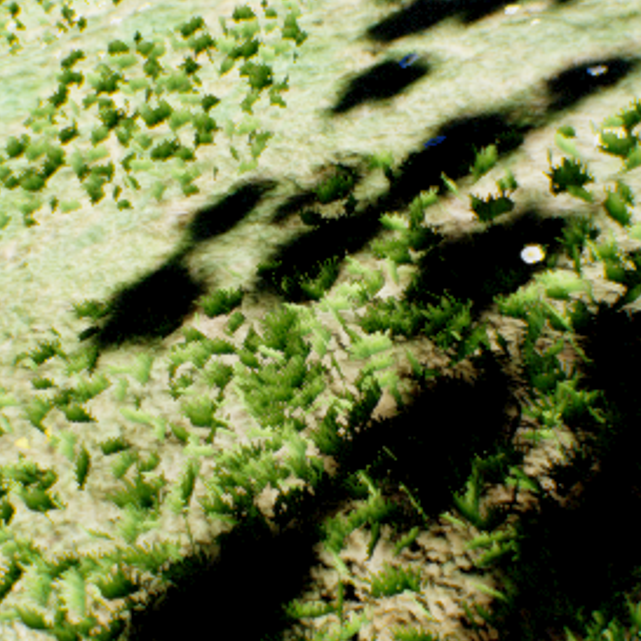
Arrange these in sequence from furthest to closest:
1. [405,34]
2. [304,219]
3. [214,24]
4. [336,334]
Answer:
[214,24] > [405,34] > [304,219] > [336,334]

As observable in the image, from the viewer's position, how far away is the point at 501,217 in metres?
2.15

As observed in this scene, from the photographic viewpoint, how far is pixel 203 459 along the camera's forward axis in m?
1.89

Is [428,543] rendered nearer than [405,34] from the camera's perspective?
Yes

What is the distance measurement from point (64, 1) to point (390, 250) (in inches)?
155

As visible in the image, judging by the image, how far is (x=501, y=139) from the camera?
2359mm

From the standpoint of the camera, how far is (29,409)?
7.40ft

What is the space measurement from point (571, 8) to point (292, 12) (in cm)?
138

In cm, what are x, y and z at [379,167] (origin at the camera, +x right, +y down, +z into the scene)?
(19, -51, 256)

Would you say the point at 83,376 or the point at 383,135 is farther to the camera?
the point at 383,135

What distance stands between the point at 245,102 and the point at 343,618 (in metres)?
2.35

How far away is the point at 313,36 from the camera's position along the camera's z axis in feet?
11.6

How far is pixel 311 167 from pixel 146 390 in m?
1.06

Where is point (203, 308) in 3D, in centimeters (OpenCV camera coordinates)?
(-37, -4, 236)

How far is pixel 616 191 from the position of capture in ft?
6.59

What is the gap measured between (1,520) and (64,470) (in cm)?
20

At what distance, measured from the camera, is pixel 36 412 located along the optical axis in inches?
85.9

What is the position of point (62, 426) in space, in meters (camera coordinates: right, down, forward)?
(-0.76, 0.31, 2.16)

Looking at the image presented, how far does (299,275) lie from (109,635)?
3.58ft

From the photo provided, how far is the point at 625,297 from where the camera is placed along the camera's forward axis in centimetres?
173

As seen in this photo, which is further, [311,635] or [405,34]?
[405,34]

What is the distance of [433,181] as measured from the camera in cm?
240

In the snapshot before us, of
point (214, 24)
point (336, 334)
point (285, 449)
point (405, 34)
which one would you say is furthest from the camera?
point (214, 24)
